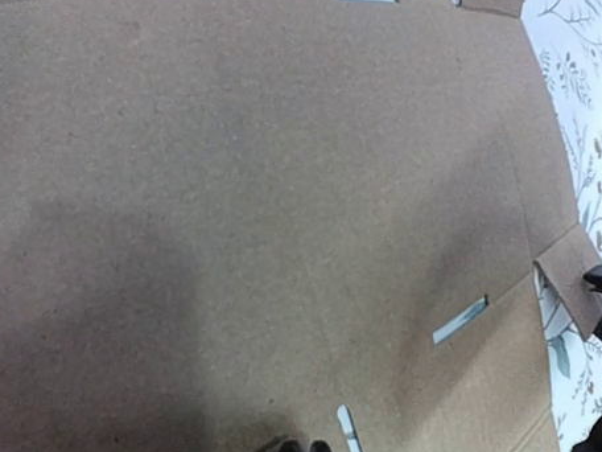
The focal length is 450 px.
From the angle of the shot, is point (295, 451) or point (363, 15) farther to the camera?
point (363, 15)

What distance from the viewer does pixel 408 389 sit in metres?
0.118

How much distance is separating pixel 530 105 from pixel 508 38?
0.102ft

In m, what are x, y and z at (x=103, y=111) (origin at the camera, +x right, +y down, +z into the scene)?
(-0.039, -0.023, 0.082)

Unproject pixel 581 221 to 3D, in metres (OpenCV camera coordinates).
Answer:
(0.139, -0.002, 0.194)

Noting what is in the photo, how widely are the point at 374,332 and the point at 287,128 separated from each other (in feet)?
0.183

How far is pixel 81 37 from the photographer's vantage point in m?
0.080

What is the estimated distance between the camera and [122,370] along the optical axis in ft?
0.258

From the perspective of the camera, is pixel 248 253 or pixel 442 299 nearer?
pixel 248 253

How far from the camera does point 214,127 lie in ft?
0.313

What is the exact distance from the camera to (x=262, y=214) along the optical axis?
3.91 inches

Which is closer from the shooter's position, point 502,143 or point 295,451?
point 295,451

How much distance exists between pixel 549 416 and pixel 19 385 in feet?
0.632

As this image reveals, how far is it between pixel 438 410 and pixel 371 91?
96mm

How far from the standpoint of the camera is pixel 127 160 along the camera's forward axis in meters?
0.084

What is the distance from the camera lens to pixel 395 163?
0.124 metres

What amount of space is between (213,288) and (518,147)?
0.134 m

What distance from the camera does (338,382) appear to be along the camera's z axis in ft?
0.346

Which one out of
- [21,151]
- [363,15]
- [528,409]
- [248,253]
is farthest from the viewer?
[528,409]

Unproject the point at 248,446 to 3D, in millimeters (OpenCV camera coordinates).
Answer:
(-12, 49, 91)

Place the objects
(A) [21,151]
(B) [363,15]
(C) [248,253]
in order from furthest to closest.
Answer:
(B) [363,15] → (C) [248,253] → (A) [21,151]

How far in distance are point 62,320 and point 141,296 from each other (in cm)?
1.6

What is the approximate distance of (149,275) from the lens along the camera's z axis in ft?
0.276
